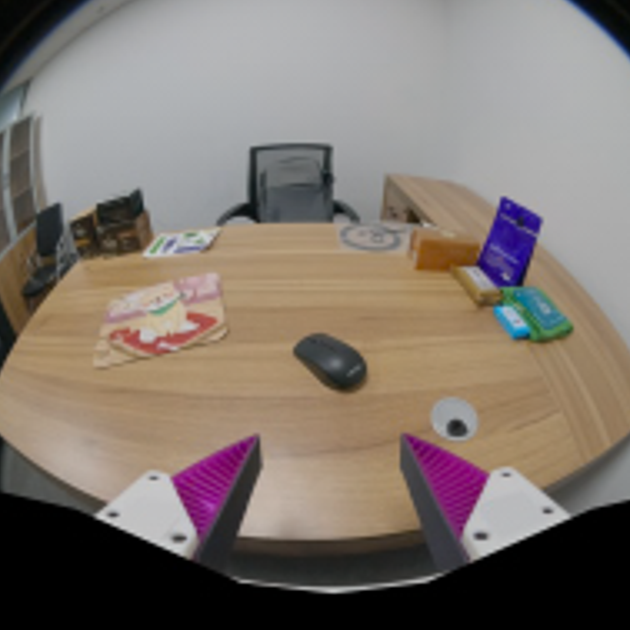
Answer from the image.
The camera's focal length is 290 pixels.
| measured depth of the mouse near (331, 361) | 15 in |
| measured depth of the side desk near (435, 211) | 37 in |
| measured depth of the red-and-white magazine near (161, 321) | 19 in |
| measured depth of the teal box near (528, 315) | 18 in |
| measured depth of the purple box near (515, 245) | 20 in |
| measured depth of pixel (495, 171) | 42 in |
